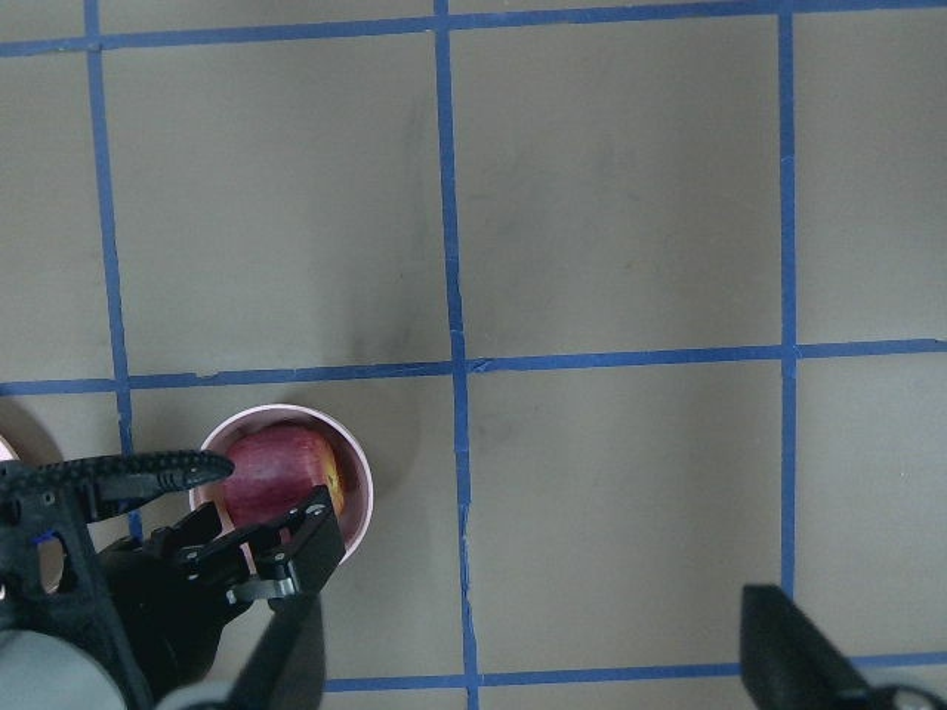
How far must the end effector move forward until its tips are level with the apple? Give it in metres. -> The approach-axis offset between the TCP and the apple is 0.269 m.
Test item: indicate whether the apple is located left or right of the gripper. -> To bring the tool in line with the apple, nudge it left.
